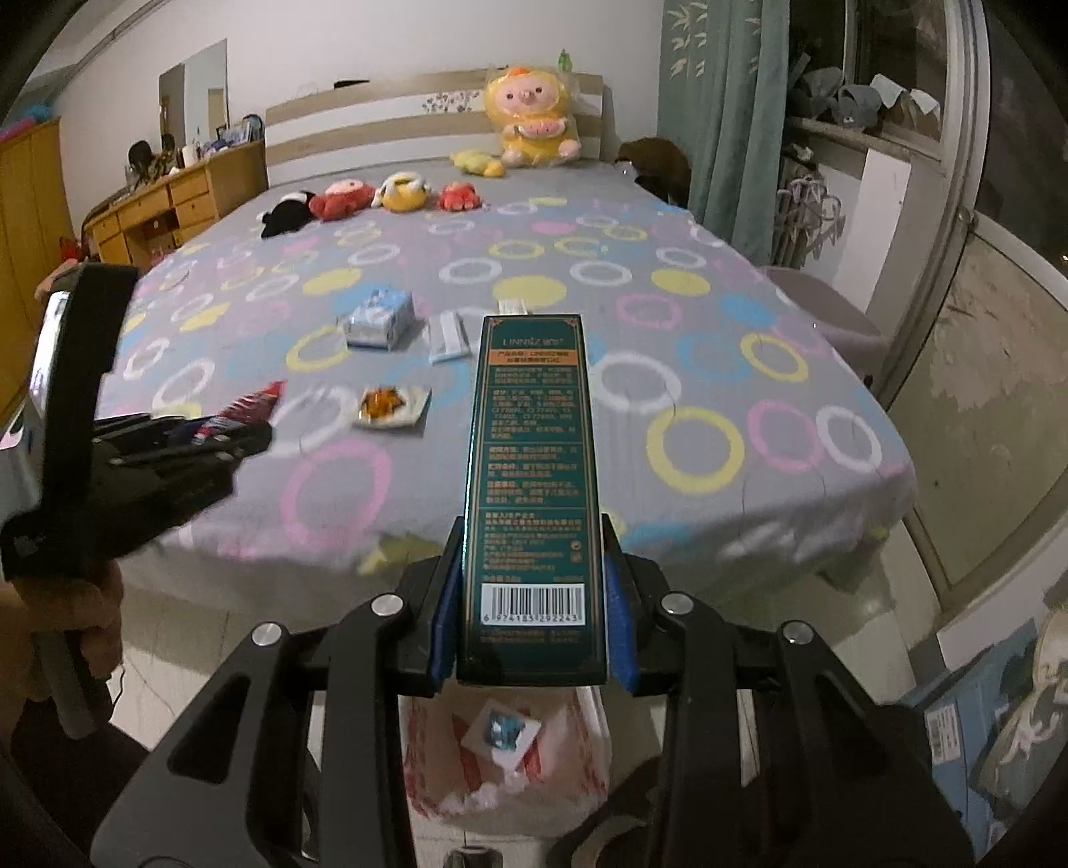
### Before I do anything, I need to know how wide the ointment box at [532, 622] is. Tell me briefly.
roughly 3 cm

